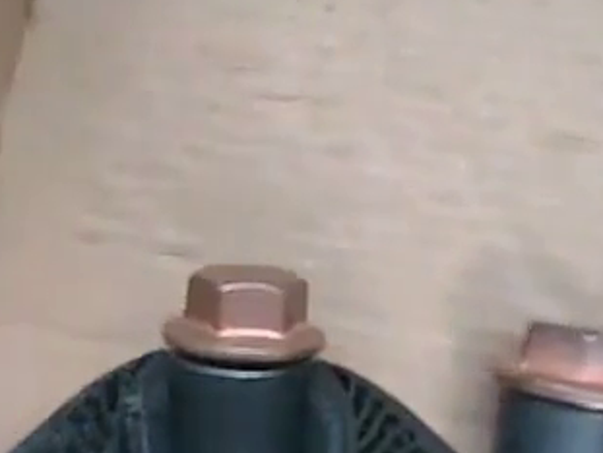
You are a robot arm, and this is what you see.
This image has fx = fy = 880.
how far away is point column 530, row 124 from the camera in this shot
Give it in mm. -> 141 millimeters, roughly.
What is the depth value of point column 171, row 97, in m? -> 0.155 meters or so.
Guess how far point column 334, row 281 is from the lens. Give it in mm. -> Approximately 145 millimeters.
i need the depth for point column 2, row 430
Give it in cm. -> Point column 2, row 430 sits about 15.3 centimeters away.
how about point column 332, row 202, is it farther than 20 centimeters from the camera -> no
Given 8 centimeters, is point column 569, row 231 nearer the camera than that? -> no
